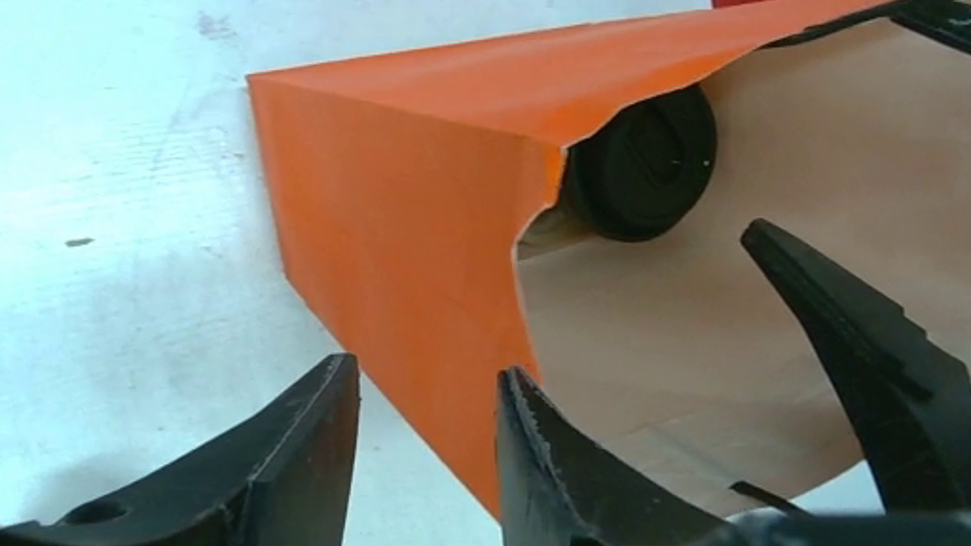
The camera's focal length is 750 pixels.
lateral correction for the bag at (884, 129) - Right: 7 inches
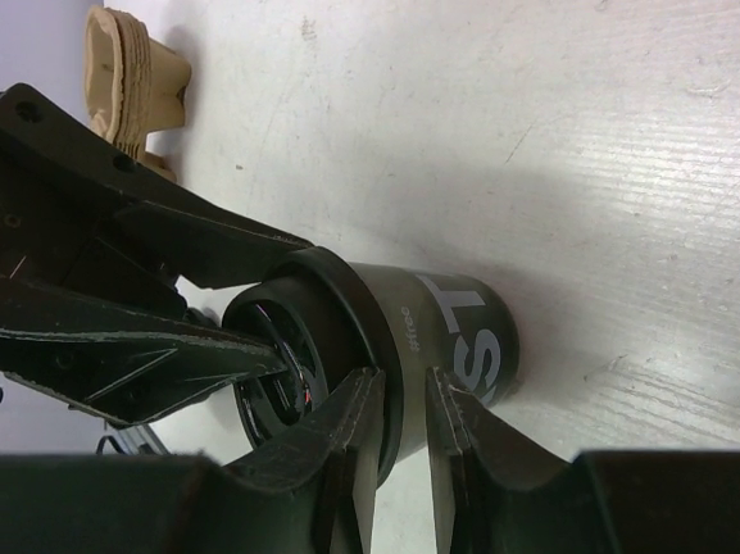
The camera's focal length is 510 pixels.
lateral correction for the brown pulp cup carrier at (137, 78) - Left: 9 inches
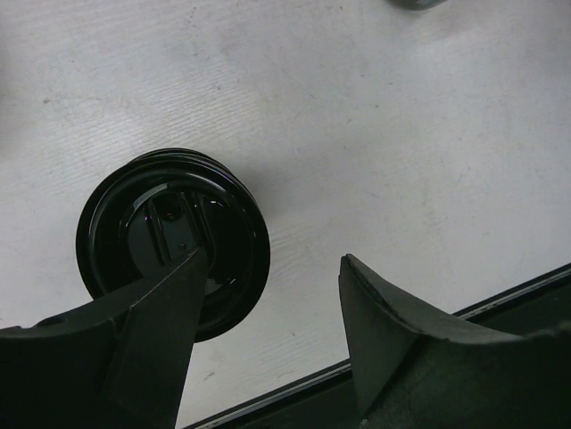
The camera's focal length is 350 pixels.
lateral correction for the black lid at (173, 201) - Left: 2 inches
